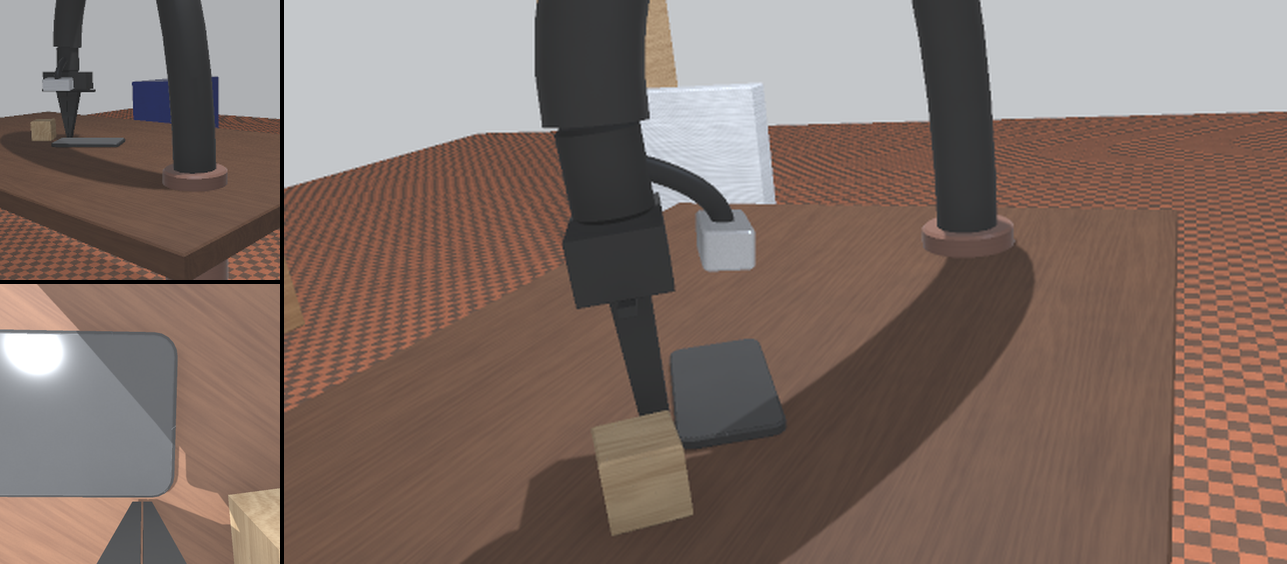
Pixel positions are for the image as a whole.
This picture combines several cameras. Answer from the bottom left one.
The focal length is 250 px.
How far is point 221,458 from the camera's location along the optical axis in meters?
0.12

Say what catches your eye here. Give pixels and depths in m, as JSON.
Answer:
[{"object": "phone", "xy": [63, 413], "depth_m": 0.104}]

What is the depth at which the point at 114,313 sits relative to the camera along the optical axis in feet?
0.35

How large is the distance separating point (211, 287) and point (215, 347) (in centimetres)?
2.5

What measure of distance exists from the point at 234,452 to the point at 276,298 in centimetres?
6.9

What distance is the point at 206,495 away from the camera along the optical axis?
11.8cm

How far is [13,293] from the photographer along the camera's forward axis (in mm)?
106

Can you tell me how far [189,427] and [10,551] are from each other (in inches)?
4.01

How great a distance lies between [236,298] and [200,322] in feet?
0.06

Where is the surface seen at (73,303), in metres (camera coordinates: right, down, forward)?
(-0.028, -0.051, 0.107)

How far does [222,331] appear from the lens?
0.11 metres

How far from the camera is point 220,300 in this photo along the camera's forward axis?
0.11 metres

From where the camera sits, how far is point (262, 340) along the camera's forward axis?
110mm

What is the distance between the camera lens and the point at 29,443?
10.5cm

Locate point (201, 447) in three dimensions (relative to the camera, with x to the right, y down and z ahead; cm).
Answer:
(2.8, 1.1, 11.5)
